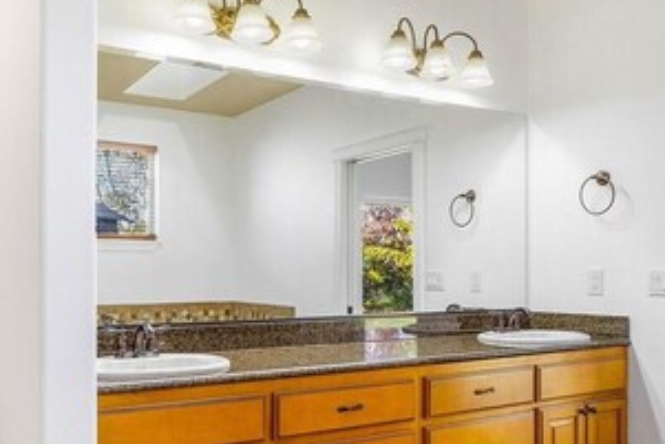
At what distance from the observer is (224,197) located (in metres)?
2.63

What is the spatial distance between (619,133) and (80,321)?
2592mm

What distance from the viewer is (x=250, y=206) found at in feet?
8.80

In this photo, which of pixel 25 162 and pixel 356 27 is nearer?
pixel 25 162

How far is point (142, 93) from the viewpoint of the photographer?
2.47 metres

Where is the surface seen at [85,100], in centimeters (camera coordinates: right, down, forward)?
(-50, -24, 136)

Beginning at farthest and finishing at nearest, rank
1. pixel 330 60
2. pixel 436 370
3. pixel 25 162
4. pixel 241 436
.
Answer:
pixel 330 60 → pixel 436 370 → pixel 241 436 → pixel 25 162

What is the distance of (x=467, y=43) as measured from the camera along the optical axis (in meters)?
3.35

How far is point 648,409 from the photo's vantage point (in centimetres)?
295

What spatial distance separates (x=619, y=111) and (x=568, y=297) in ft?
2.80

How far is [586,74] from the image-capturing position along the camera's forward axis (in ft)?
10.9

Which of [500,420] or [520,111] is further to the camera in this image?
[520,111]

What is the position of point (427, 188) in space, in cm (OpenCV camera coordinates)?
(43, -14, 322)

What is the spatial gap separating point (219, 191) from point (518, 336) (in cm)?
141

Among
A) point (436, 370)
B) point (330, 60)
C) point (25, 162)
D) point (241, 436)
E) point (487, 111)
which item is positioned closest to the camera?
point (25, 162)

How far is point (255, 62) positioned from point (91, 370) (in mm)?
1599

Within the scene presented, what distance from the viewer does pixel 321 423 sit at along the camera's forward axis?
2068 millimetres

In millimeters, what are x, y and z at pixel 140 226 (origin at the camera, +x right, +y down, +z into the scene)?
(-697, 19, 2432)

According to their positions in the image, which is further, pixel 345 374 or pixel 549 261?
pixel 549 261

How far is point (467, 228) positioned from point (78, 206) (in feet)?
7.47

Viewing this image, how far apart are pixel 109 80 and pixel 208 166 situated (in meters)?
0.47

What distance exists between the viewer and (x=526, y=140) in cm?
353

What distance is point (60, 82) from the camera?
1343mm
